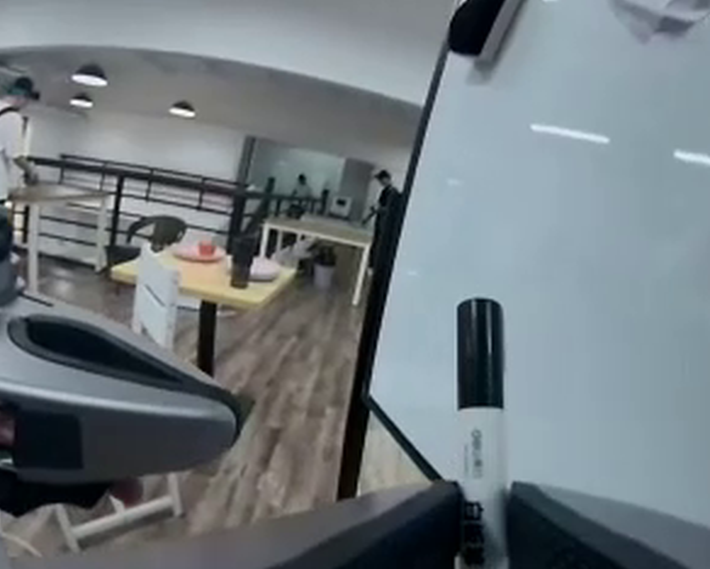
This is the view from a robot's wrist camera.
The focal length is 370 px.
Give me the depth of the whiteboard marker @ x=480, y=487.
A. 0.3ft B. 0.7ft
A. 0.3ft
the depth at the surface at x=312, y=256?
A. 2.0ft B. 7.2ft C. 13.9ft D. 3.8ft
C. 13.9ft
Which is the more distant of the surface at x=220, y=365 and the surface at x=203, y=492?
A. the surface at x=203, y=492 B. the surface at x=220, y=365
B. the surface at x=220, y=365
